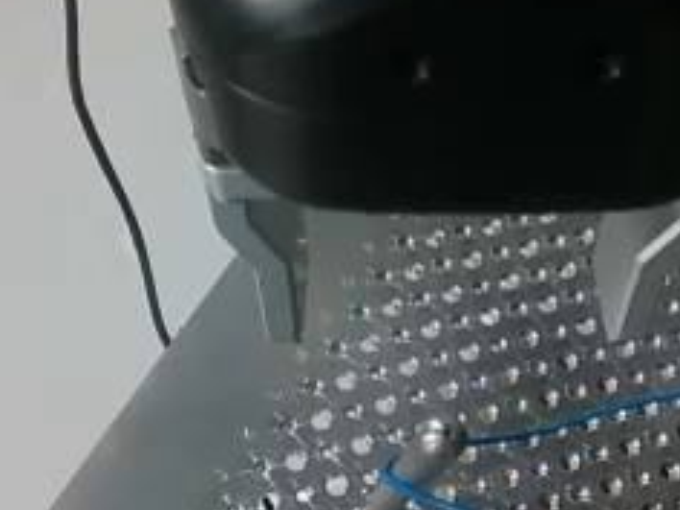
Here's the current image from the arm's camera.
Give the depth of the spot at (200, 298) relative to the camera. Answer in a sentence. The spot at (200, 298) appears at a camera distance of 0.387m.
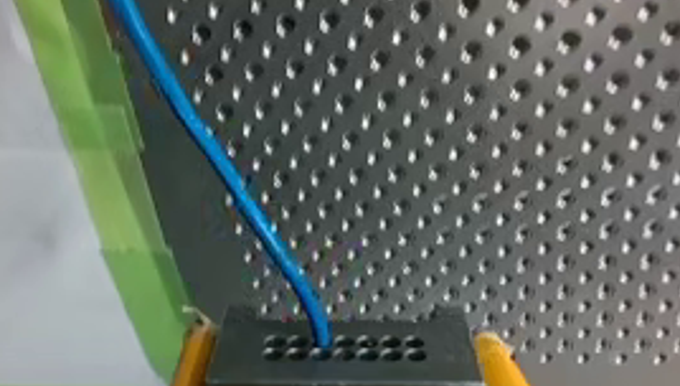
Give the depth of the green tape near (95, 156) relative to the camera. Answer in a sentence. The green tape near (95, 156) appears at a camera distance of 0.406m.
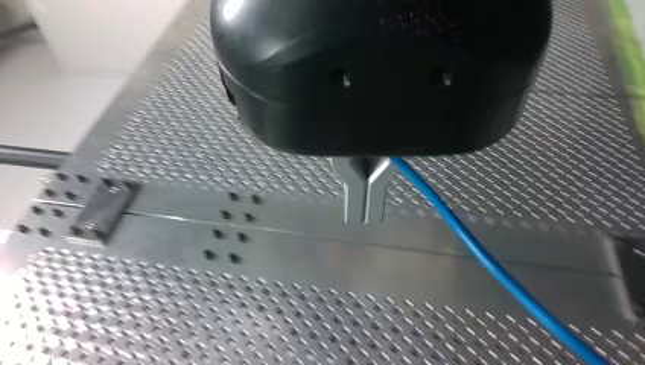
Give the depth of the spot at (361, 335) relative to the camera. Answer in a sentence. The spot at (361, 335) appears at a camera distance of 0.459m.
